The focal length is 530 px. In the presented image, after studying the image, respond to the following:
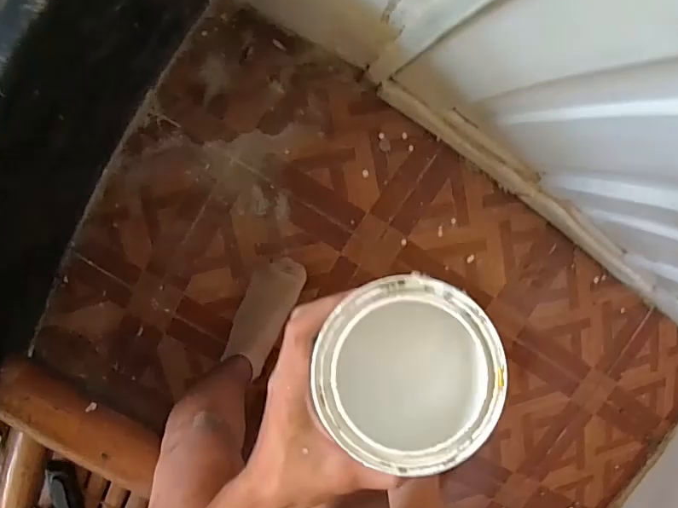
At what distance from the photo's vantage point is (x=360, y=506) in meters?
0.559

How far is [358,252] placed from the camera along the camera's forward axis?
3.127 feet

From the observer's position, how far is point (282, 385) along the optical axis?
32.7 centimetres

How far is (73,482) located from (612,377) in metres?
1.098

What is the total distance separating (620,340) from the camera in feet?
3.334

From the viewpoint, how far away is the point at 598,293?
0.994 meters

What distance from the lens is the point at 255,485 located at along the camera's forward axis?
323 mm

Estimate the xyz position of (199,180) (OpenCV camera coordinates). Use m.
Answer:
(-0.246, -0.134, 0.903)

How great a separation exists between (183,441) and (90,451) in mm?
180

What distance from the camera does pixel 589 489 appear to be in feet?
3.570

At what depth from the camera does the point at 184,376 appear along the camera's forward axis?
0.931 m

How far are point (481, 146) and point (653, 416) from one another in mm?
799

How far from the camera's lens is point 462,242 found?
96.2 centimetres

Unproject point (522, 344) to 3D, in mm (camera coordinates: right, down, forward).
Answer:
(365, 178, 993)

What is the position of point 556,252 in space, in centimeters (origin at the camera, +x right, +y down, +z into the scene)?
(42.3, -1.0, 97.1)
